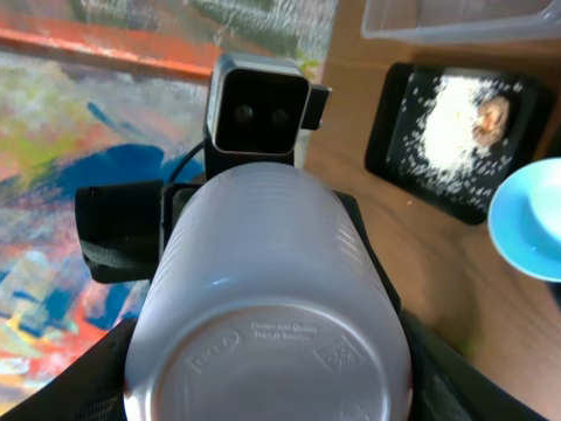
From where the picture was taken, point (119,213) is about 0.242 m away.
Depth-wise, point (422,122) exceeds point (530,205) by 0.180 m.
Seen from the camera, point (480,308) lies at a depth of 0.509 m.
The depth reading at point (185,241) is 0.092 m.
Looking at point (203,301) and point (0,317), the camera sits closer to point (203,301).
